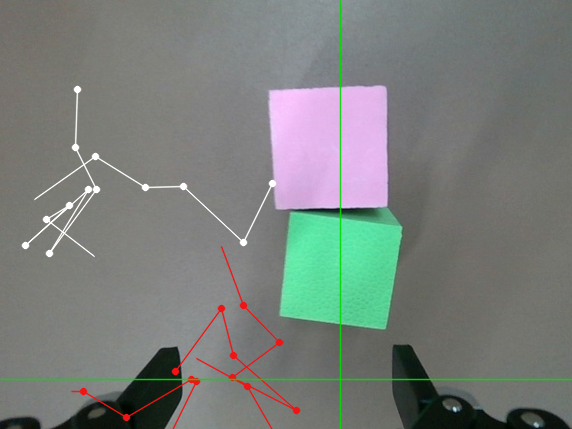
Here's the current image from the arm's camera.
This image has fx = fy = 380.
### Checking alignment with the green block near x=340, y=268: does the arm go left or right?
right

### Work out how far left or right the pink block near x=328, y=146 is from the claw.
right: 0.8 in

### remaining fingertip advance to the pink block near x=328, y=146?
approximately 1.5 in

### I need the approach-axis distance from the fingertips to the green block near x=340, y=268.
approximately 1.5 in

